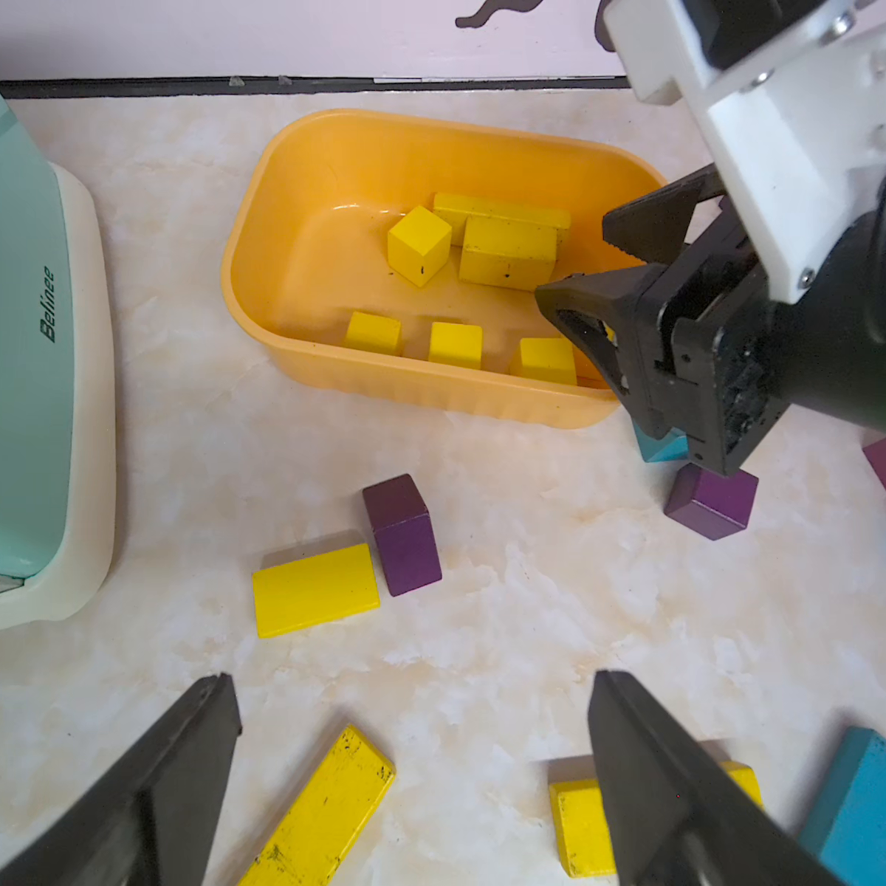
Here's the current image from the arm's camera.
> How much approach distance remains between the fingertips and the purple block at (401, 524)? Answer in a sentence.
The along-axis distance from the fingertips to the purple block at (401, 524) works out to 5.4 in.
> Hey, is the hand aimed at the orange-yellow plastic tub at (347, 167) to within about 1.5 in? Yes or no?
No.
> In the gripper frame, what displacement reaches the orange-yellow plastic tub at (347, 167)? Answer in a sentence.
Shift 1.6 in to the left, 3.2 in up and 12.0 in forward.
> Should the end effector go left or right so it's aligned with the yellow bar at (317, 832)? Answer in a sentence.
Aligning the TCP with the yellow bar at (317, 832) requires a shift to the left.
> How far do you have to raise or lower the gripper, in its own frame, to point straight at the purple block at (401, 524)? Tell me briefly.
You'd move 2.5 in down.
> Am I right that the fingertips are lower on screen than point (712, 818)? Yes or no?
No.
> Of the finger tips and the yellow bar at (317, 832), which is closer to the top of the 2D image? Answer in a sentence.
The finger tips are closer to the top edge than the yellow bar at (317, 832).
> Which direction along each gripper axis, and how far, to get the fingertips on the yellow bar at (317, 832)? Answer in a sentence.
It's 1.5 in to the left, 6.0 in down and 2.0 in forward.
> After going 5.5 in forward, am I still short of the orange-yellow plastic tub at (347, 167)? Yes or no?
Yes.
